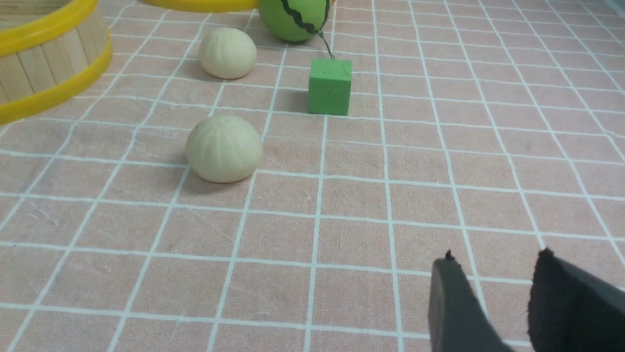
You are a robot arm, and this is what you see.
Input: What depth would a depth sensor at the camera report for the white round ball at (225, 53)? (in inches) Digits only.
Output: 16.4
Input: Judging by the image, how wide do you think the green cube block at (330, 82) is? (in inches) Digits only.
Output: 1.4
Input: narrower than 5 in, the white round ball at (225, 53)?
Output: Yes
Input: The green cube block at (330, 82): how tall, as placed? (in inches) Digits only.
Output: 1.4
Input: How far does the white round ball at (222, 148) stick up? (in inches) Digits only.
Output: 1.6
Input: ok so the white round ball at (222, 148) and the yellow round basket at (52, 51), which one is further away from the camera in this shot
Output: yellow round basket
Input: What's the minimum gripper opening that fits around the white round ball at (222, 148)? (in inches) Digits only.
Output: 2.1
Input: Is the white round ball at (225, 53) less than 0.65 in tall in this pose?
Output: No
